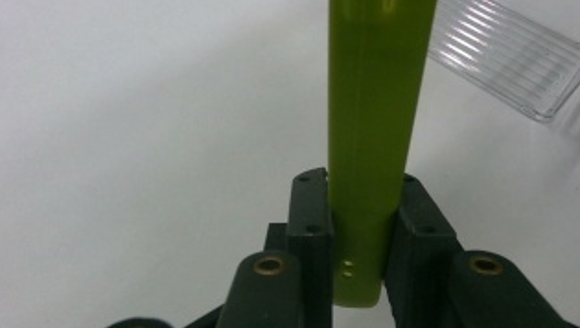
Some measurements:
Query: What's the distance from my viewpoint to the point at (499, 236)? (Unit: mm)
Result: Depth: 190 millimetres.
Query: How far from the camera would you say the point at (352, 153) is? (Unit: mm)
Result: Depth: 76 millimetres.
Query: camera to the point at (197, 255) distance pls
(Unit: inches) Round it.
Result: Its depth is about 7 inches.
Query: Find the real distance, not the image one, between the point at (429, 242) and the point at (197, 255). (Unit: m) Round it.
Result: Approximately 0.13 metres.
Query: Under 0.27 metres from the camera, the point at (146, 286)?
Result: Yes.
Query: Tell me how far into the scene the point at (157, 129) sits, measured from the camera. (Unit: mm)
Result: Close to 223 millimetres.
